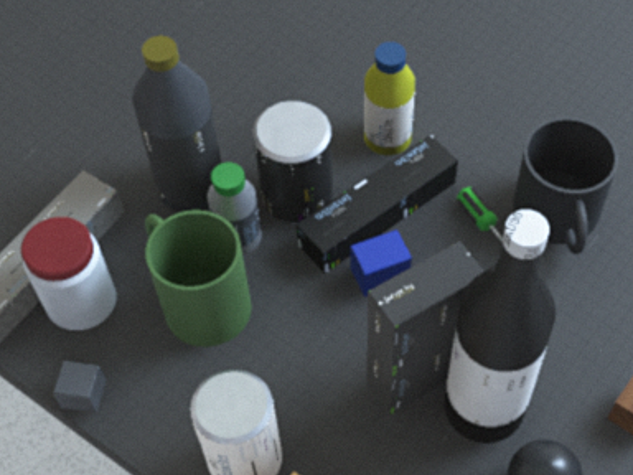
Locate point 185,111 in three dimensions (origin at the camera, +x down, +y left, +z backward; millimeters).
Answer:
(-114, 118, -1005)

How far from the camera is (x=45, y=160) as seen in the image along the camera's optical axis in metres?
1.170

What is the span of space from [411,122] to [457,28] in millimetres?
180

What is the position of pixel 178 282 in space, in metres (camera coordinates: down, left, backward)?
(0.045, 0.134, -1.074)

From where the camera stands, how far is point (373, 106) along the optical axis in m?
1.102

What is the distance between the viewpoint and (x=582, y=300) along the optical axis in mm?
1055

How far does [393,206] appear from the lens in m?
1.079

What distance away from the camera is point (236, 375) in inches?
35.06

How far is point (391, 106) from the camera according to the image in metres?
1.092

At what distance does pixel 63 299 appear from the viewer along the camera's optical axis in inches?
39.45

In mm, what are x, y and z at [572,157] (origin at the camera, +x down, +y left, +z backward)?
(-83, -265, -1110)

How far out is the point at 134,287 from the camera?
3.549 feet

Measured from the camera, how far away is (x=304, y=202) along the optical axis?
1.082 m
